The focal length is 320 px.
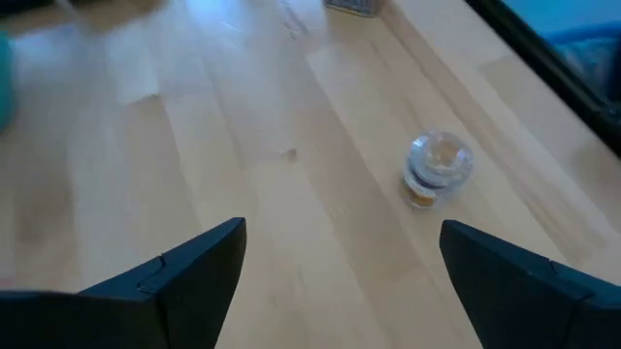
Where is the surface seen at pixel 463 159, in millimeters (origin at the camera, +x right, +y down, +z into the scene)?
(94, -11, 195)

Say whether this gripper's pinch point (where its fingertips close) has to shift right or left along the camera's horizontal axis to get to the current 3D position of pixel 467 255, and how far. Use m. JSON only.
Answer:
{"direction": "right", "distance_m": 0.034}

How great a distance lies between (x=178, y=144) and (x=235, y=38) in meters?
0.134

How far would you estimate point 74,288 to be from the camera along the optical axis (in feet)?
0.756

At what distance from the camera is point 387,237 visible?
23.4 cm

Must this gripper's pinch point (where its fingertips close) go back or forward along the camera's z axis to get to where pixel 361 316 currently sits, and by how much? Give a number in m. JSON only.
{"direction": "forward", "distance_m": 0.103}

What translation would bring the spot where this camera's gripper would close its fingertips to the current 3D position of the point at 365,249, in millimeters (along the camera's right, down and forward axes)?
(28, 34, 121)

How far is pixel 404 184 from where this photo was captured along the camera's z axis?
0.780 ft

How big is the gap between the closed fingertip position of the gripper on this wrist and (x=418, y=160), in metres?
0.114

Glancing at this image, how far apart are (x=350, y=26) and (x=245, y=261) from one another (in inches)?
10.06

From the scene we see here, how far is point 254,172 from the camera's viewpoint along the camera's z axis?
0.262 metres

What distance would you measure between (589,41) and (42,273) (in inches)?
20.58

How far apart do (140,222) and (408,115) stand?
24.1 cm

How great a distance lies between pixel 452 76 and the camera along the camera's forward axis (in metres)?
0.293

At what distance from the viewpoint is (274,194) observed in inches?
9.97

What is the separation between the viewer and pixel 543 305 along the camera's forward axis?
0.064 meters

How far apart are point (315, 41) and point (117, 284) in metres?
0.308

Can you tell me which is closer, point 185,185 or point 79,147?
point 185,185

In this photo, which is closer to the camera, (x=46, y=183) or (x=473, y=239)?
(x=473, y=239)

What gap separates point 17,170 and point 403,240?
0.336 meters

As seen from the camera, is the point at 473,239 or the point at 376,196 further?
the point at 376,196

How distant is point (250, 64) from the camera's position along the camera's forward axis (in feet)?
1.025

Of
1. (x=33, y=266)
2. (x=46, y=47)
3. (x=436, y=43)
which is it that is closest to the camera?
(x=33, y=266)

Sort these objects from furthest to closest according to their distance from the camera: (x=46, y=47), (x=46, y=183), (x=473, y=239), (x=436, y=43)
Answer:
(x=46, y=47), (x=436, y=43), (x=46, y=183), (x=473, y=239)

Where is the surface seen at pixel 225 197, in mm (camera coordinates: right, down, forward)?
(-71, 16, 254)

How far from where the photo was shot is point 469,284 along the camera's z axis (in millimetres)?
89

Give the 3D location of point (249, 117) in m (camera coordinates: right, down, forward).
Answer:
(-0.058, -0.054, 0.286)
